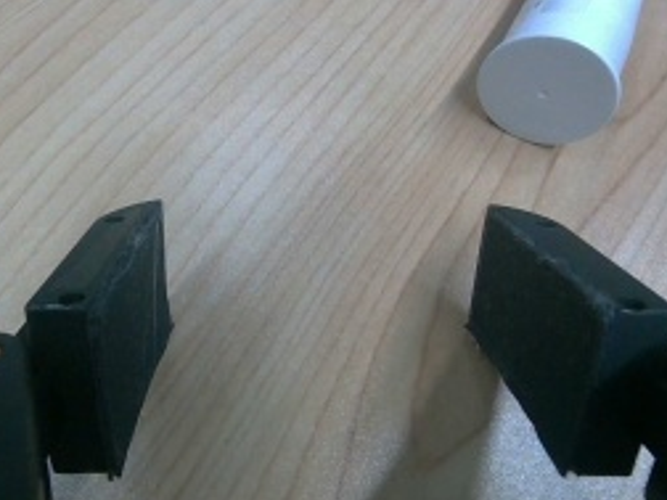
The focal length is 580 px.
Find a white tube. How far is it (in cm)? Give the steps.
Location: (549, 78)
Opposite edges: (524, 4), (633, 36)
Apparent span = sqrt((633 - 524)^2 + (36 - 4)^2) = 114 px
Real span: about 2.2 cm
Distance = focal length * real span / apparent span = 580 * 2.2 / 114 = 11.2 cm
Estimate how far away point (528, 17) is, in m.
0.116
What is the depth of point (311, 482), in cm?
9.4
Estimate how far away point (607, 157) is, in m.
0.126
